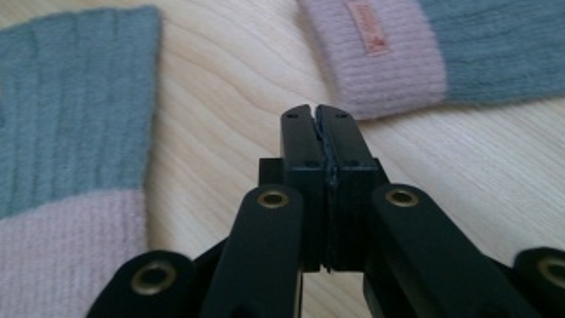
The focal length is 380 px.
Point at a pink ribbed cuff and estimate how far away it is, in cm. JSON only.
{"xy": [374, 37], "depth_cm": 17.5}
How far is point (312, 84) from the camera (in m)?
0.187
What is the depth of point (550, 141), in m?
0.169
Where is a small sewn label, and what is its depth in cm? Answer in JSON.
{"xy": [358, 6], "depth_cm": 18.2}
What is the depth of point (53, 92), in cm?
18.6
